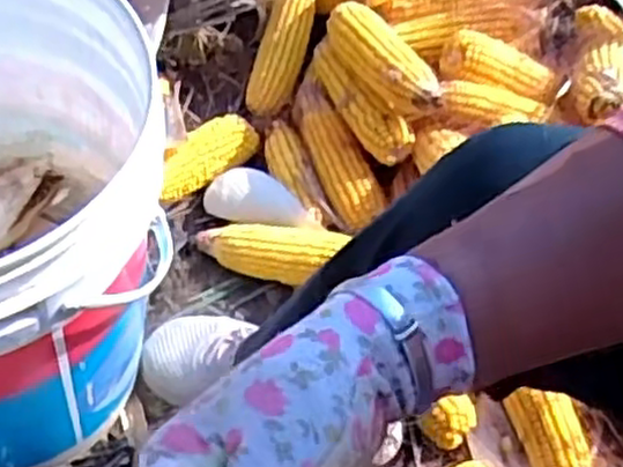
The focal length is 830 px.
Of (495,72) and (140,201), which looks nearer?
(140,201)

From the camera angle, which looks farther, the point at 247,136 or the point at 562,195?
the point at 247,136

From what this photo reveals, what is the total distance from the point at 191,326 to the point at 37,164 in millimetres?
215

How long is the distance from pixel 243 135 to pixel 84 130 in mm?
254

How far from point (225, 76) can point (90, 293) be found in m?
0.547

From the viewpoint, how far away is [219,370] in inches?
29.46

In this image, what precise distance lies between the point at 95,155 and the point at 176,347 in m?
0.199

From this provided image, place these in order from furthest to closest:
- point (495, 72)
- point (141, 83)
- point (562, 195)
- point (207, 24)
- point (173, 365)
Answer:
point (207, 24) > point (495, 72) > point (173, 365) > point (141, 83) > point (562, 195)

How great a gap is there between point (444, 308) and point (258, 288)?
22.65 inches

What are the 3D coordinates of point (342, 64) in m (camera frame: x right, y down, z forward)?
(0.033, -0.181, 0.895)

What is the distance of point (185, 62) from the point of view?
3.460 feet

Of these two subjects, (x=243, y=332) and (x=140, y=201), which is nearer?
(x=140, y=201)

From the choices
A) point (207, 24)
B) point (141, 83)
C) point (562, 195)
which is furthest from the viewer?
point (207, 24)

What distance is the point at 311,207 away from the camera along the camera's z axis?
0.873 meters

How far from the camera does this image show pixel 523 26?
0.913 meters

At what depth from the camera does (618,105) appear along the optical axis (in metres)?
0.802

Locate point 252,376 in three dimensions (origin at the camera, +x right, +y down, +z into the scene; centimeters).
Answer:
(-2.0, 4.9, 28.5)

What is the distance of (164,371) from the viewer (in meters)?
0.775

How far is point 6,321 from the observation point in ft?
1.560

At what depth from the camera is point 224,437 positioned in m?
0.272

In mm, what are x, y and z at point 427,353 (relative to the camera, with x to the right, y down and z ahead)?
(42, 44, 307)

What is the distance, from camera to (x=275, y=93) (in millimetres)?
953

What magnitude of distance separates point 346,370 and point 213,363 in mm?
483
